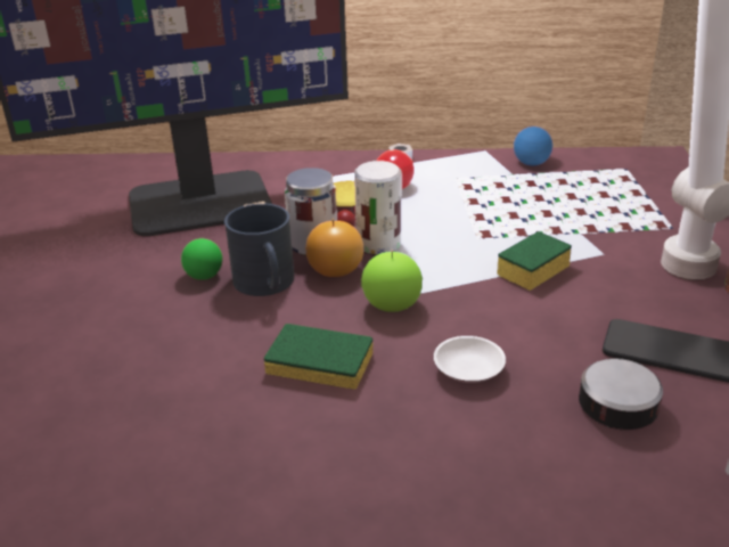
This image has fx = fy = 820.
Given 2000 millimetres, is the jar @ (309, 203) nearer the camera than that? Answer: yes
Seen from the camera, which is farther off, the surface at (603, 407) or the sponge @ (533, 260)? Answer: the sponge @ (533, 260)
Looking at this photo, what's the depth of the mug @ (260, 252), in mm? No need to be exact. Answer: 1065 millimetres
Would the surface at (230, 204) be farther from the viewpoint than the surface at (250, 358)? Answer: yes
